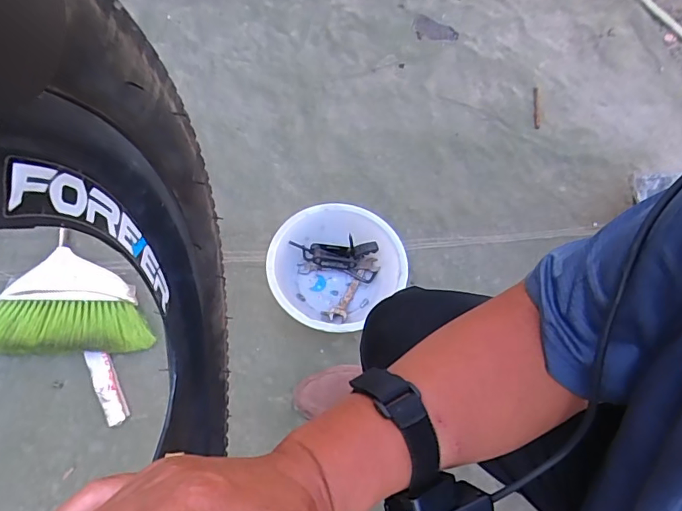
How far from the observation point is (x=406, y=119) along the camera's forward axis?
106.2cm

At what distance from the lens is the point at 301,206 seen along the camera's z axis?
3.189ft

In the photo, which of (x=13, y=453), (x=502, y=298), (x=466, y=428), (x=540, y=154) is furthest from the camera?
(x=540, y=154)

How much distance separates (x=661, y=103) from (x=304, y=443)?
1227mm

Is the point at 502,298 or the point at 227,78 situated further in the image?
the point at 227,78

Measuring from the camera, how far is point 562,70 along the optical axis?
1.133 meters

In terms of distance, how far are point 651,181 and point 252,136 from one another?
2.714 feet

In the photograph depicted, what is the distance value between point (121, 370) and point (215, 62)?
2.514ft

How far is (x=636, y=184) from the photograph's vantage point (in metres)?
0.932

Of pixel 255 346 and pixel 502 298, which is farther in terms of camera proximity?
pixel 255 346

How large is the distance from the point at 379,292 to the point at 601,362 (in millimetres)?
629

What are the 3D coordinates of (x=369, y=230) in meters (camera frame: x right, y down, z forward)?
(0.054, -0.047, 0.895)

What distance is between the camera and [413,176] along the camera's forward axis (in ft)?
3.333

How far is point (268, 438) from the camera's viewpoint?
2.529 feet

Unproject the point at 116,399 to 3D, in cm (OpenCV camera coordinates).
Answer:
(-37.1, 23.9, 78.3)

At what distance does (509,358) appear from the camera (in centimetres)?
29.9

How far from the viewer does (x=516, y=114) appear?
3.511 ft

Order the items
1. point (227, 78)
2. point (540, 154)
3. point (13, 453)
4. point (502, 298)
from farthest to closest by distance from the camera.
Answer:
1. point (227, 78)
2. point (540, 154)
3. point (13, 453)
4. point (502, 298)

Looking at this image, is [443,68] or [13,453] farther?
[443,68]

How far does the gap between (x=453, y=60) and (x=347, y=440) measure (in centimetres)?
103.1

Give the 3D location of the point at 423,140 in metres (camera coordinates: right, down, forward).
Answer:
(0.183, -0.253, 1.043)

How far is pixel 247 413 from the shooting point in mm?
789

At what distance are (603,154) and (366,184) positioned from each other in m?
0.534
